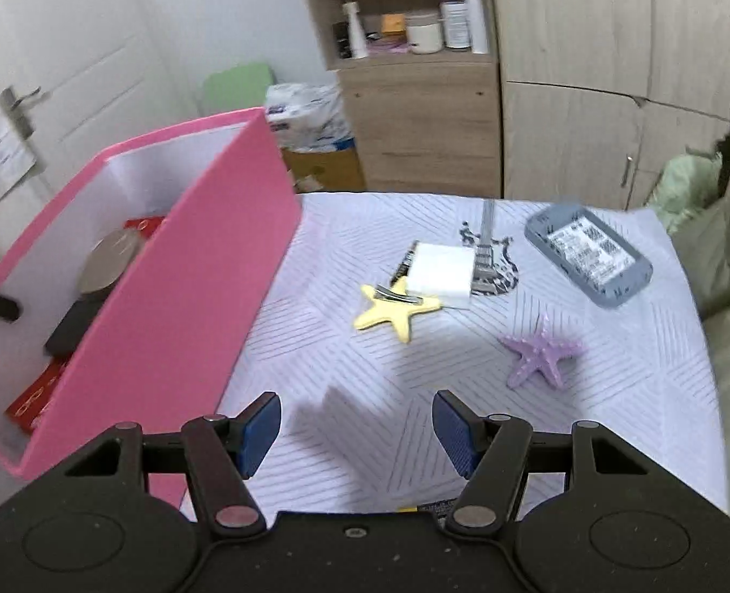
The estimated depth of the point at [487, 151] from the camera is 42.7 inches.
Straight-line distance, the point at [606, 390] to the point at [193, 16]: 72.8 inches.
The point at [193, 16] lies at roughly 50.2 inches from the camera.
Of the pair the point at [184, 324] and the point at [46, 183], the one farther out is the point at [46, 183].
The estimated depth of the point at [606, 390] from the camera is 7.8 inches.
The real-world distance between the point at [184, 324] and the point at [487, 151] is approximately 42.6 inches.
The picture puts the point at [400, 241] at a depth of 12.1 inches.
